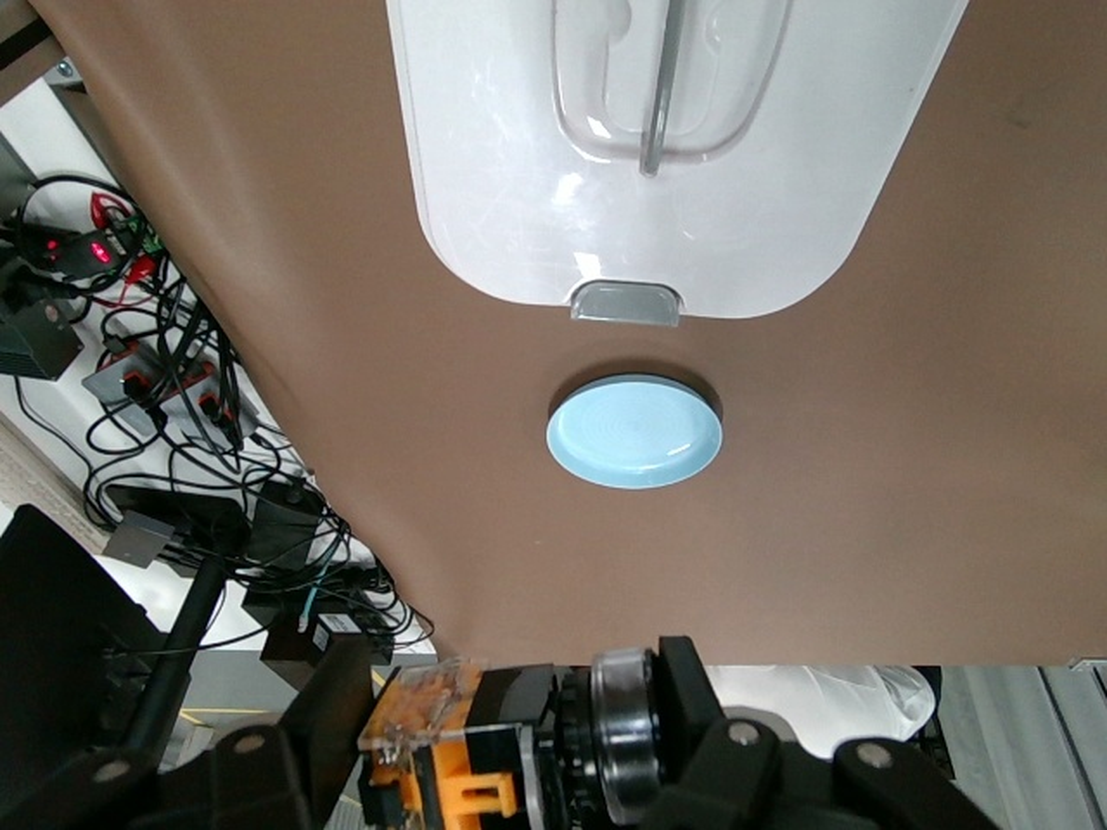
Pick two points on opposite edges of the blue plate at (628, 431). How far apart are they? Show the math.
Real size ≈ 18.0 cm
Edges: (547, 432), (720, 432)
Size in the image = 720 − 547 = 173 px
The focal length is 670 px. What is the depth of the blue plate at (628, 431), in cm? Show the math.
Distance from the camera = focal length × real size ÷ size in the image = 670 × 18.0 ÷ 173 = 69.7 cm
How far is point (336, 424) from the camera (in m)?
0.745
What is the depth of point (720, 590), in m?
1.001
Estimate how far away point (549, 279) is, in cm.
38.3
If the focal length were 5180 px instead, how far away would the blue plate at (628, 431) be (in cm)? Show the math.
Distance from the camera = focal length × real size ÷ size in the image = 5180 × 18.0 ÷ 173 = 539.0 cm
